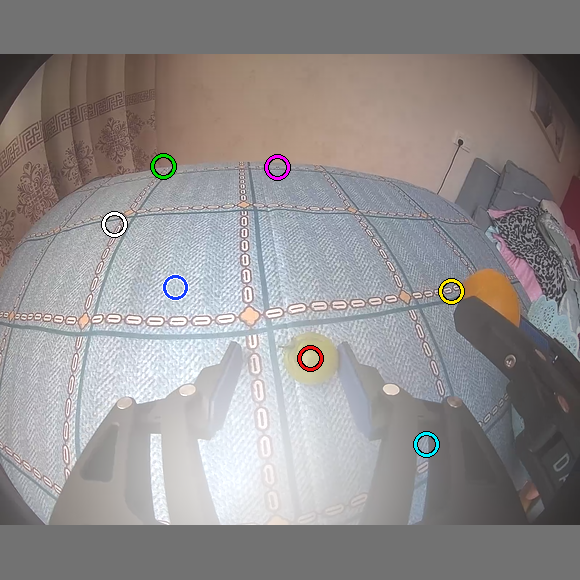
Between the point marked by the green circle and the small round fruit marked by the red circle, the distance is 1060 millimeters.
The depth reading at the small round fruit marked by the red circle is 107 millimeters.
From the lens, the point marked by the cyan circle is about 98 millimeters away.
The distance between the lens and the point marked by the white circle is 171 millimeters.
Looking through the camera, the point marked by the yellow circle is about 181 millimeters away.
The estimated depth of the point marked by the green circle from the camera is 773 millimeters.
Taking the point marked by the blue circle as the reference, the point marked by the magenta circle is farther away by 163 millimeters.
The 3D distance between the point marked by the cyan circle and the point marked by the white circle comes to 325 millimeters.
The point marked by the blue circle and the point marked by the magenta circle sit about 256 millimeters from each other.
